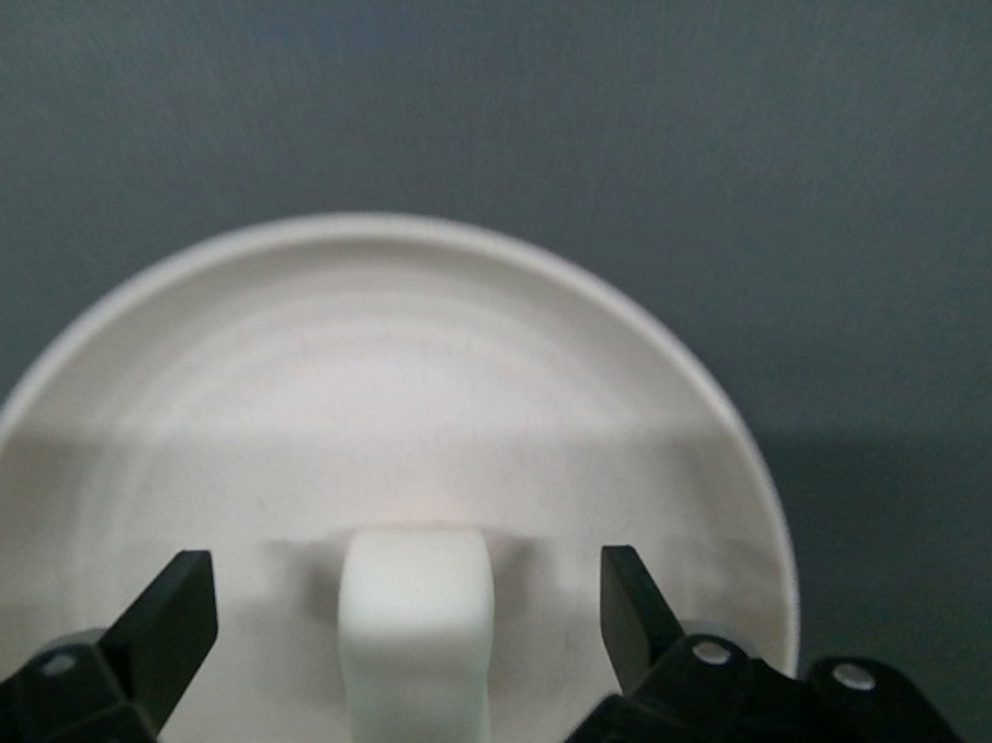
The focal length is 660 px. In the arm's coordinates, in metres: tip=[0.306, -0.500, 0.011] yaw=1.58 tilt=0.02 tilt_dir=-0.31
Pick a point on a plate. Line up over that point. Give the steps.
Plate: at (307, 380)
Going straight down, the gripper lands at: (410, 591)
Error right in the image ≈ -0.026 m
Error up in the image ≈ 0.052 m
Image right, in the arm's axes = (cos(yaw), sin(yaw)) = (cos(1.58), sin(1.58)) = (-0.009, 1.000)
Image up, in the arm's axes = (-sin(yaw), cos(yaw)) = (-1.000, -0.009)
Move = error right · image right + error up · image up = -0.026 · (-0.009, 1.000) + 0.052 · (-1.000, -0.009) = (-0.052, -0.026) m
New position = tip + move = (0.306, -0.500) + (-0.052, -0.026) = (0.254, -0.526) m
Distance to move = √((-0.052)² + (-0.026)²) = 0.058 m
Lined up already (within 0.02 m)? 0.058 ≥ 0.02, so no
